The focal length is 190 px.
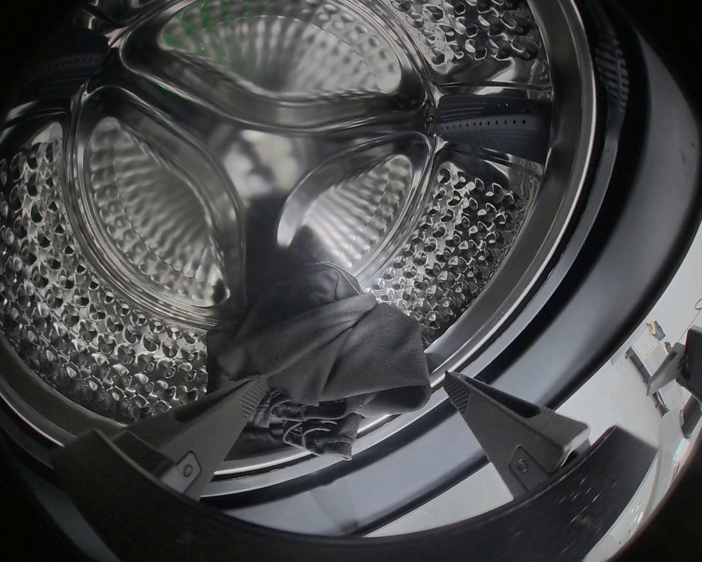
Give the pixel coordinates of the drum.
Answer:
[145,205]

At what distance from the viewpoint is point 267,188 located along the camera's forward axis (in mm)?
175

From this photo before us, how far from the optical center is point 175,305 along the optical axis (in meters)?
0.21

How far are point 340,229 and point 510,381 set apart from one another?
0.27 metres

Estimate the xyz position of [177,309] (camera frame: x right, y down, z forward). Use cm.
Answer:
(-24.8, 4.2, 21.1)

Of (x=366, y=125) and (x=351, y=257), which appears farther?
(x=351, y=257)

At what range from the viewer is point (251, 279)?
0.25 m

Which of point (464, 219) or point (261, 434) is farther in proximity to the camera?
point (464, 219)

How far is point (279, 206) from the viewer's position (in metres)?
0.19

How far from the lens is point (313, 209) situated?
22.7 cm

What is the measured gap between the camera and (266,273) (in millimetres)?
252

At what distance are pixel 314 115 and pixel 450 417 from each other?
300 millimetres

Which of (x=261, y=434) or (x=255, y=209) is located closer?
(x=261, y=434)

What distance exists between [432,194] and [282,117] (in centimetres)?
23.5

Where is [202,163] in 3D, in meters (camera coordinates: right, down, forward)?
(-0.139, -0.110, 0.132)

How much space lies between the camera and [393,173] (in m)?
0.26

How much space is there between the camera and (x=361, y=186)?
0.25m

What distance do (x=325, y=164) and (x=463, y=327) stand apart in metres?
0.21
